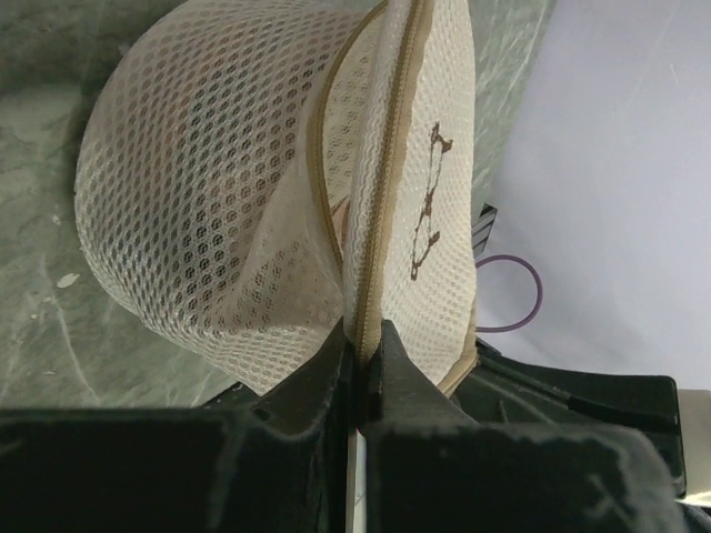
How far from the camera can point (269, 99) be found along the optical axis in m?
0.148

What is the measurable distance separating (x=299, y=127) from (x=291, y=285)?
0.047 metres

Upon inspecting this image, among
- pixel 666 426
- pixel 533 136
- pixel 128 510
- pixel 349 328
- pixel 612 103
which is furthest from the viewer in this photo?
pixel 533 136

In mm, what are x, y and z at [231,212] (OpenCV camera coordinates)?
(-38, -17, 150)

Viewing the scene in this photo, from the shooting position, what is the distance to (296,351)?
15.1 centimetres

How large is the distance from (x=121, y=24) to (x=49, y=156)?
0.053m

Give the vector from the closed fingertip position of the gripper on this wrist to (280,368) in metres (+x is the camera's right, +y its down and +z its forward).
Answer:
(-0.029, 0.015, 0.008)

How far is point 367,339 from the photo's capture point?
114 millimetres

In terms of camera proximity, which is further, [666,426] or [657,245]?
[657,245]

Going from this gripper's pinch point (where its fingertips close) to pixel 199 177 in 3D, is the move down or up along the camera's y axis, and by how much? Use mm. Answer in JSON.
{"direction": "up", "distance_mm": 46}

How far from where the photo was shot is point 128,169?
0.539 feet

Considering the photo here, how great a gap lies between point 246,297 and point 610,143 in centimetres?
55.6

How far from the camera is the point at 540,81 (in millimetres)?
582

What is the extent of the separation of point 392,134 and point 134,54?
0.108 m

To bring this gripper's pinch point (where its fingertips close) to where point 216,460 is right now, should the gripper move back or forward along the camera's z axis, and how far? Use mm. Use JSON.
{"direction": "back", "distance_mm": 116}

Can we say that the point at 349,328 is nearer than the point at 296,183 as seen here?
Yes

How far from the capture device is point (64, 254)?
0.654 feet

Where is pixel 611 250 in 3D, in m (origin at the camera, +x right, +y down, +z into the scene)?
(0.335, -0.021, 0.603)

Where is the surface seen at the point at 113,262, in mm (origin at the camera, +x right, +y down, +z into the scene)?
(-84, -1, 174)

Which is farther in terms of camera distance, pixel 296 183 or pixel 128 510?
pixel 296 183

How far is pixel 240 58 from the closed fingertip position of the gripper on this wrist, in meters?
0.094

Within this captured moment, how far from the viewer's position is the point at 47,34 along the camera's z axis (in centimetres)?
15.9

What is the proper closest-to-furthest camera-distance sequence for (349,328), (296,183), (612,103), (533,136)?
(349,328), (296,183), (612,103), (533,136)

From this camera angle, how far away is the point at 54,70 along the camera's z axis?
6.50 inches

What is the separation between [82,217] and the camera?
178 millimetres

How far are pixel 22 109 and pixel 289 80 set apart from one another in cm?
9.0

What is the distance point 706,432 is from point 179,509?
0.916 feet
